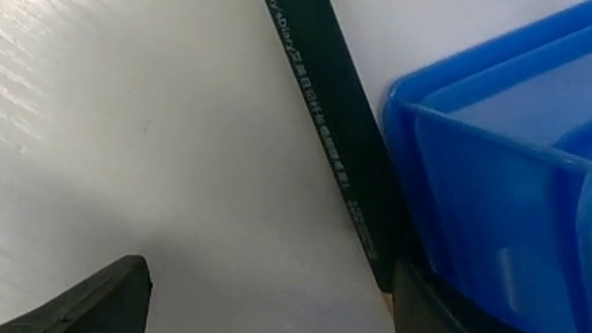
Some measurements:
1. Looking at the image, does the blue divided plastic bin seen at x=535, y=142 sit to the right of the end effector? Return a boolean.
true
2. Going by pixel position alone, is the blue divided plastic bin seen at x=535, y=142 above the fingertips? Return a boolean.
true
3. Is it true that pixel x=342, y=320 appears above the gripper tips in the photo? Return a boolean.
false
